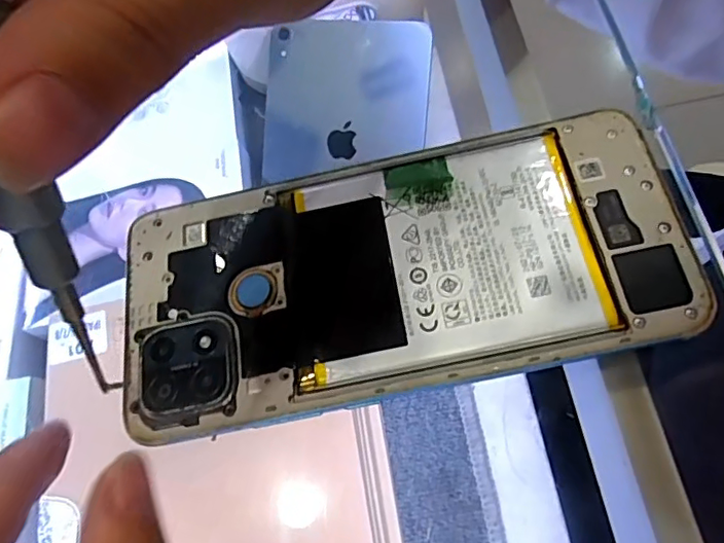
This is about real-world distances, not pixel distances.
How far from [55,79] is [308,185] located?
0.11 metres

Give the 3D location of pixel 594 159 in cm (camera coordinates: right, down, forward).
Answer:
(7.0, -3.3, 16.9)

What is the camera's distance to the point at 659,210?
161 millimetres

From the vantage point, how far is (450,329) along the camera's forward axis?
0.16 m

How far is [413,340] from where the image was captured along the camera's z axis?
158 millimetres

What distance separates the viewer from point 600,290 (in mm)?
154

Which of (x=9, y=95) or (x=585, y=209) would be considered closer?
(x=9, y=95)

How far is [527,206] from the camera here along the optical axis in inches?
6.61

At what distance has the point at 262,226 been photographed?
0.590 ft

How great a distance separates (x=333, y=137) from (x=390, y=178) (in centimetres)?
30.3

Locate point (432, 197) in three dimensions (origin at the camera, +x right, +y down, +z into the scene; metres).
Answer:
(0.021, -0.022, 0.174)

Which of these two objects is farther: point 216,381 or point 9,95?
point 216,381

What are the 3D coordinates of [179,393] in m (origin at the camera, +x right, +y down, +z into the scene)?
(-0.050, 0.033, 0.162)

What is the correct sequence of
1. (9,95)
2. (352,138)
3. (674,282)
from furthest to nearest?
(352,138) > (674,282) > (9,95)

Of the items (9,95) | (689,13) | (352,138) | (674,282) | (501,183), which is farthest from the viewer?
(352,138)

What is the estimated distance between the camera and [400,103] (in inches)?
18.21

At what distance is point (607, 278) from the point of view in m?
0.15

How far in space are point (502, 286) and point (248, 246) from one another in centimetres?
7.7

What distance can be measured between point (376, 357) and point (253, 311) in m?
0.04

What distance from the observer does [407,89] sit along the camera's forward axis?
1.502ft

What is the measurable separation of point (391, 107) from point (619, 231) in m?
0.33

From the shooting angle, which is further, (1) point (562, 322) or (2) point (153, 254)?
(2) point (153, 254)

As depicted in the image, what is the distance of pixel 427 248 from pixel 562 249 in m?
0.04
